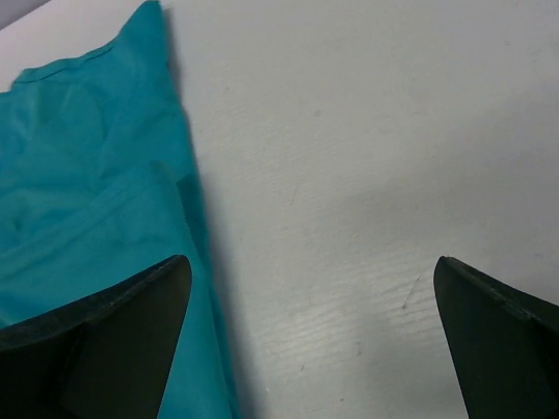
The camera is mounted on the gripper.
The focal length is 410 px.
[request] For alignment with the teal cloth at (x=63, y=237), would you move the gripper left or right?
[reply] left
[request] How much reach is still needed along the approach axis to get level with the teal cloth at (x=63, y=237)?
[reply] 3.6 inches
